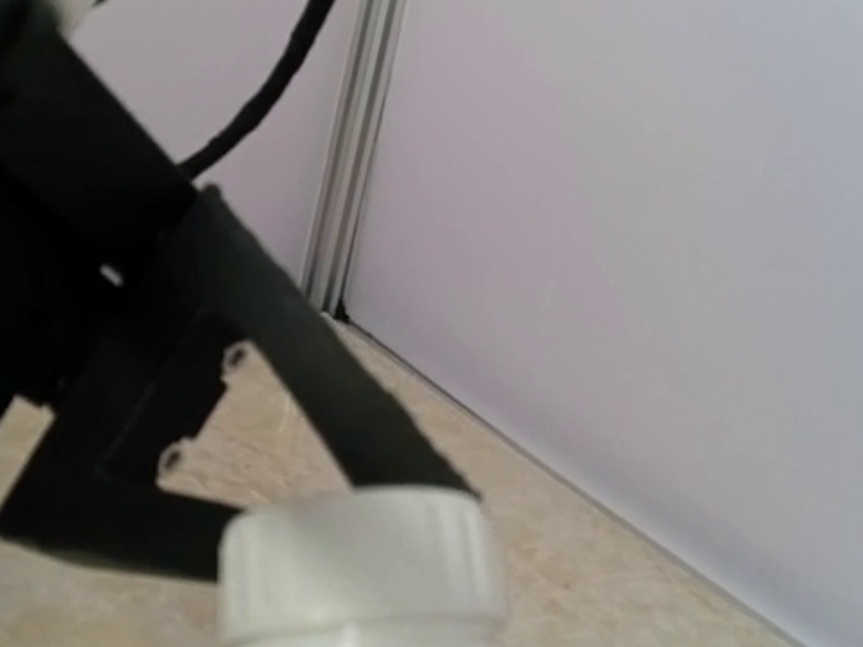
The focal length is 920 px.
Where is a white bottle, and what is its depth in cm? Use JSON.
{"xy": [363, 599], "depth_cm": 8.0}
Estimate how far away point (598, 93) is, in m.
0.676
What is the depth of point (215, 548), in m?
0.126
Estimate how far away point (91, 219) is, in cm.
14.1
